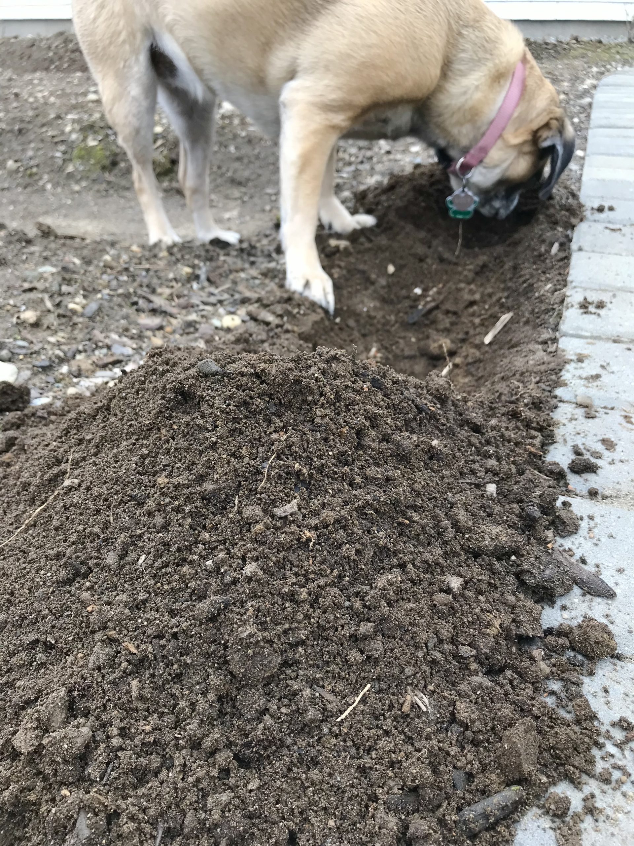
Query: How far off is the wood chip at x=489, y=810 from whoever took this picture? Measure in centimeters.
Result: 68.4
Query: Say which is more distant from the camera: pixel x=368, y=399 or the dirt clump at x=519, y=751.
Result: pixel x=368, y=399
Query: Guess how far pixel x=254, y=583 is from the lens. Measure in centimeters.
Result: 75.0
